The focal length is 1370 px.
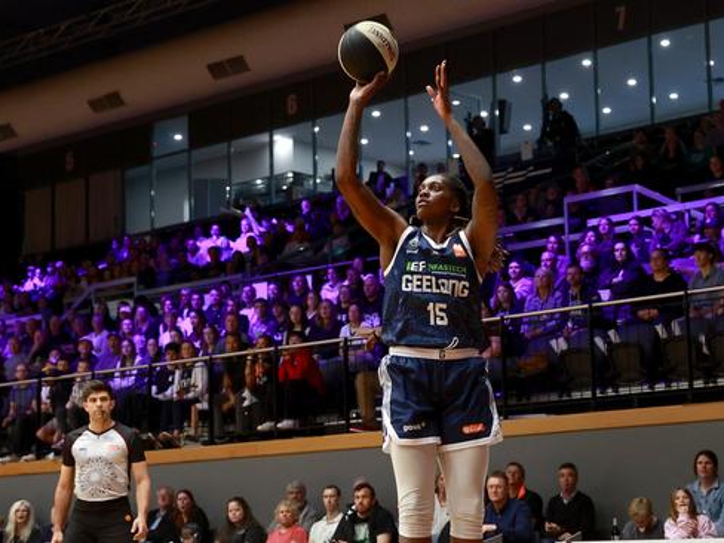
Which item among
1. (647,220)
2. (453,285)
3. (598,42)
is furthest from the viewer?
(598,42)

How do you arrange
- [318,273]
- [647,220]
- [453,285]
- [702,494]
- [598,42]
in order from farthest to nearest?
[598,42], [318,273], [647,220], [702,494], [453,285]

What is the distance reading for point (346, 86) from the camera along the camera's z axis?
23937 mm

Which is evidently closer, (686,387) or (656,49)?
(686,387)

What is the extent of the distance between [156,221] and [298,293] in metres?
11.1

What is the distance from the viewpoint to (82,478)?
8.03 metres

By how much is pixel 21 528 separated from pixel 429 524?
10.1m

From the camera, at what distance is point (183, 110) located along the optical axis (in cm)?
2674

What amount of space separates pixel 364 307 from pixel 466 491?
939 cm

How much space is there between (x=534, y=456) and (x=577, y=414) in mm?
575

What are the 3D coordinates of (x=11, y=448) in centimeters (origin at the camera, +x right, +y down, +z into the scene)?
(-426, 215, 1660)

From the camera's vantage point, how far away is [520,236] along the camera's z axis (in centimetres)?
1638

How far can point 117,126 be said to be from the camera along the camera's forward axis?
27.8m

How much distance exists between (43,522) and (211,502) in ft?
8.31

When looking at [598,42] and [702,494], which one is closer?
[702,494]

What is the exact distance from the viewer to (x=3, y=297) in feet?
77.4

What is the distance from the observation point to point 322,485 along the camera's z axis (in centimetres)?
1368

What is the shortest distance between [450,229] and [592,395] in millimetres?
6987

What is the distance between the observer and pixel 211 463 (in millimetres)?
14612

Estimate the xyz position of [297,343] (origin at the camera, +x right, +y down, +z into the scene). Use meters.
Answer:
(-0.67, 0.74, 14.13)

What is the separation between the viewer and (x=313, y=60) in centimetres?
1889

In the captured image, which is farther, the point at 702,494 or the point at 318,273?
the point at 318,273

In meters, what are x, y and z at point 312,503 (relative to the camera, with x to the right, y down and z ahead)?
(-0.50, 2.34, 13.76)
